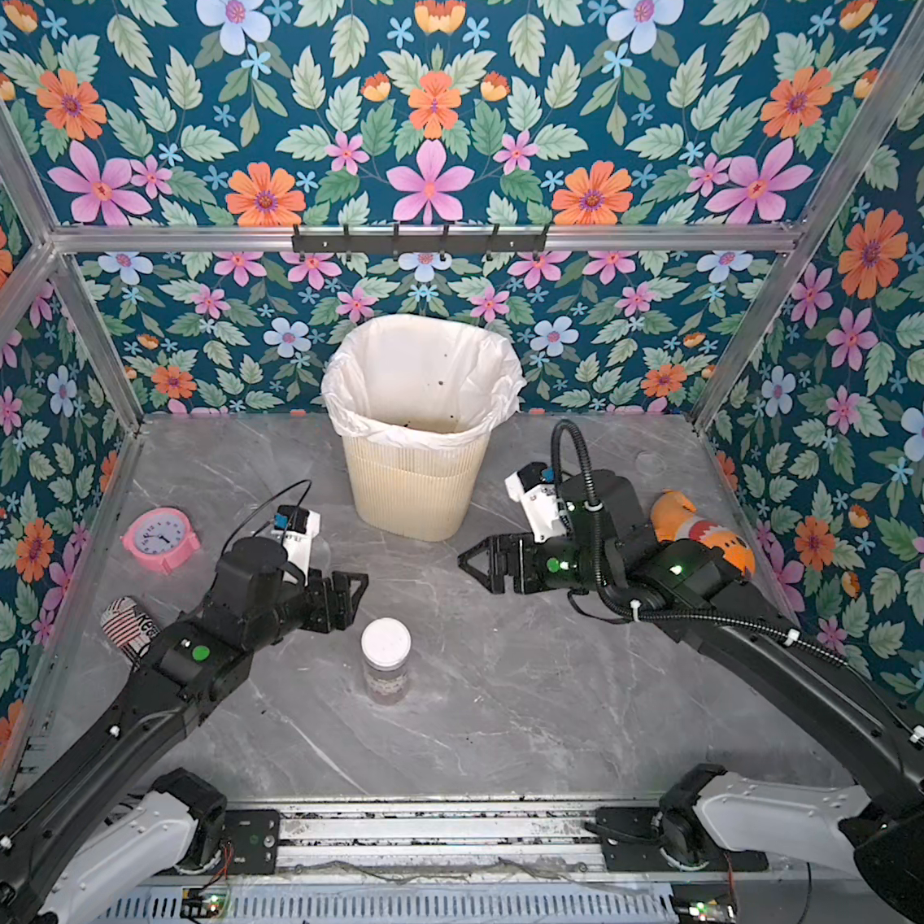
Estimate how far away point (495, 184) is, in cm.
89.8
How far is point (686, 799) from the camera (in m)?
0.651
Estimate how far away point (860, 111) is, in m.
0.818
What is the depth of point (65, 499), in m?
1.038
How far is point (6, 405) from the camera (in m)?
0.884
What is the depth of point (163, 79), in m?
0.785
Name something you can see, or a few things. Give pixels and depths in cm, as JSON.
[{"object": "white plastic bin liner", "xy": [419, 381], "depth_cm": 99.3}]
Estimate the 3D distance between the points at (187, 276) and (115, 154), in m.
0.209
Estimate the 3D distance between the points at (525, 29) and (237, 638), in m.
0.797
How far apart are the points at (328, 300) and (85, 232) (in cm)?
39.8
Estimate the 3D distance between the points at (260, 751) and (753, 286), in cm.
110.0
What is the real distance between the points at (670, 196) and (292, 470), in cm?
78.1
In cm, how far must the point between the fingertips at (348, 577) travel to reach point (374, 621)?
6.7
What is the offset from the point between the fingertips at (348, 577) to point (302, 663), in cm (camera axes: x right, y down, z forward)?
-7.9, 15.4, 12.7
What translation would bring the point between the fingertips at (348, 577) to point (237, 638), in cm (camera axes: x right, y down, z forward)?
-9.6, 2.4, -19.8
